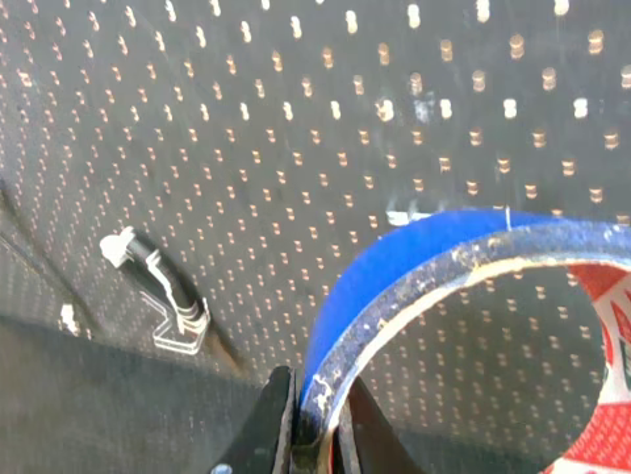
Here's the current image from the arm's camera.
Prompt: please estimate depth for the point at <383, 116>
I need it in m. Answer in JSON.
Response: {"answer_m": 0.206}

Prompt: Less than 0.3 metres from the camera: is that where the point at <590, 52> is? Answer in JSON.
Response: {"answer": true}

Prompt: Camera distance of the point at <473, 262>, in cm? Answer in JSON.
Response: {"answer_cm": 6.8}

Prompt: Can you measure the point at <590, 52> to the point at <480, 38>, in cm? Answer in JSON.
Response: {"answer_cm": 4.0}

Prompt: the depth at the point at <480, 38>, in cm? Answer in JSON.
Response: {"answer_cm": 16.9}

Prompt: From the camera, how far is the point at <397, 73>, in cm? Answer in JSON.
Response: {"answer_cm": 19.0}

